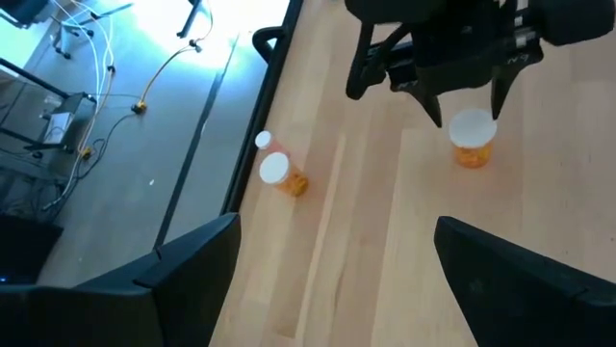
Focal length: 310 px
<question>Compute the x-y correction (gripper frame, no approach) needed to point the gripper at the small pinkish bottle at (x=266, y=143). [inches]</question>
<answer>In the gripper's own frame, pointing the fingers straight at the small pinkish bottle at (x=266, y=143) calls for a shift of 3.0 in to the left and 2.1 in down.</answer>
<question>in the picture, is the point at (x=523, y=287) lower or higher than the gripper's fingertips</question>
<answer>The point at (x=523, y=287) is lower in the picture.</answer>
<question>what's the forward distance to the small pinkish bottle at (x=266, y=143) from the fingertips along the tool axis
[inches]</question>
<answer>That'd be 13.4 in.</answer>
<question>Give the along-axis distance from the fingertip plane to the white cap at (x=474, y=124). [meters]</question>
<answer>Roughly 0.226 m ahead of the tips.</answer>
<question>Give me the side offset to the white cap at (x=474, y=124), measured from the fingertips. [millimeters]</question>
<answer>For the white cap at (x=474, y=124): 159 mm to the right.</answer>
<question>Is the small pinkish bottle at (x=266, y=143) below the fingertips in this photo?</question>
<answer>No.</answer>
